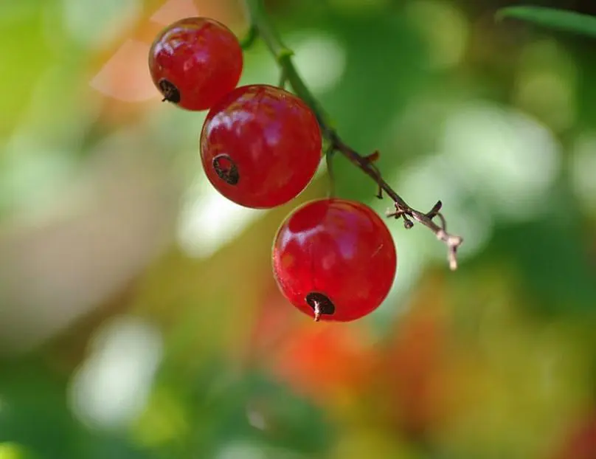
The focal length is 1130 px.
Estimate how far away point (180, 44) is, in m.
0.088
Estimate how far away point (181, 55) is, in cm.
8.8
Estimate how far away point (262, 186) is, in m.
0.080
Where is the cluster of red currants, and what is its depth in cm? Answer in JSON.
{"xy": [275, 173], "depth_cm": 8.0}
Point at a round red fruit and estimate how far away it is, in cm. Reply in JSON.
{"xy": [335, 260], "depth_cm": 8.1}
